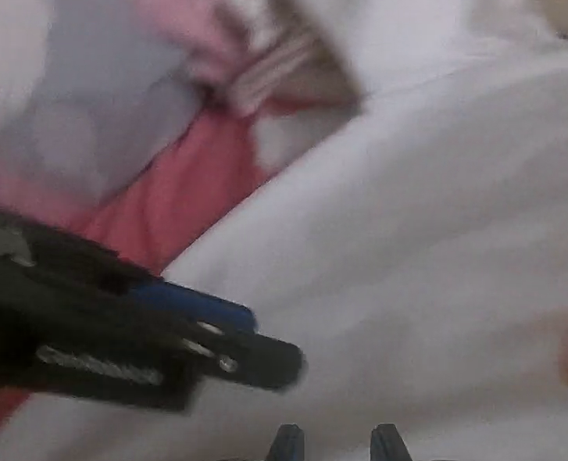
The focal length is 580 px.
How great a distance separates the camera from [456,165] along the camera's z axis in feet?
1.15

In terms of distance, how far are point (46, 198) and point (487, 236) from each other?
28.1 centimetres

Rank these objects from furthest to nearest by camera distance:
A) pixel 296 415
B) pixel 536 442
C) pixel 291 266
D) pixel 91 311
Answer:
pixel 291 266 → pixel 296 415 → pixel 536 442 → pixel 91 311

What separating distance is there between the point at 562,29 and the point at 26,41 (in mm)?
382

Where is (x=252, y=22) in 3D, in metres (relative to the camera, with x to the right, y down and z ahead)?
(-0.024, -0.149, 0.400)

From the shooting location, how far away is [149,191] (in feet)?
1.47

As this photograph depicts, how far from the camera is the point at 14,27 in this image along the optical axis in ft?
1.06

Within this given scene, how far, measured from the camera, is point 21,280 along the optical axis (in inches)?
5.25

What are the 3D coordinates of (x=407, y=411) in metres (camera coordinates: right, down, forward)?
(0.050, 0.073, 0.227)

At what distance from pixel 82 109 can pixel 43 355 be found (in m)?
0.27

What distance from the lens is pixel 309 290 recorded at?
30.9 centimetres

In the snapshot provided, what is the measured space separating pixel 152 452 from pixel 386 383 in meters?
0.11

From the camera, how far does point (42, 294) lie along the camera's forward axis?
5.22 inches

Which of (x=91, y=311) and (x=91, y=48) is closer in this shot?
(x=91, y=311)

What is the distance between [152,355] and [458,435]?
0.416 ft

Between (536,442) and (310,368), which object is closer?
(536,442)

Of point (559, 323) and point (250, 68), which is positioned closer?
point (559, 323)

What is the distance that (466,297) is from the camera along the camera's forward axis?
0.27m

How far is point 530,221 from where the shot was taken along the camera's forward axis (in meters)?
0.29

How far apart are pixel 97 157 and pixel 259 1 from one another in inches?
6.23

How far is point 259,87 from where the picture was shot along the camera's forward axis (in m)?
0.41

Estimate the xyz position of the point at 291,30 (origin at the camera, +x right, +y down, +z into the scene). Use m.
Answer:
(0.004, -0.144, 0.402)

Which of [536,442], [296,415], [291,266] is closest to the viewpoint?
[536,442]
